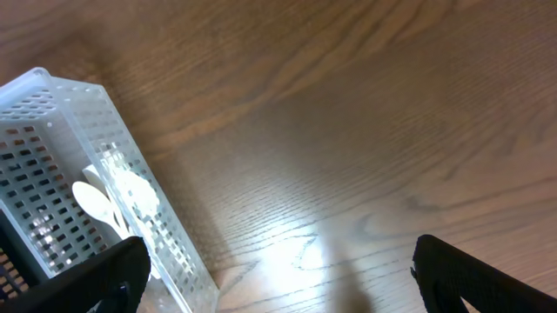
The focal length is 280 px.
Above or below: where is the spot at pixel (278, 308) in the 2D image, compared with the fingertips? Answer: below
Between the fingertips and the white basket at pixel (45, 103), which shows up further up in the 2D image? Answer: the white basket at pixel (45, 103)
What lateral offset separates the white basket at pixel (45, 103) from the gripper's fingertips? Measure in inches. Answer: left by 10.6 inches
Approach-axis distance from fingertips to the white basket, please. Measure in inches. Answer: roughly 9.6 inches
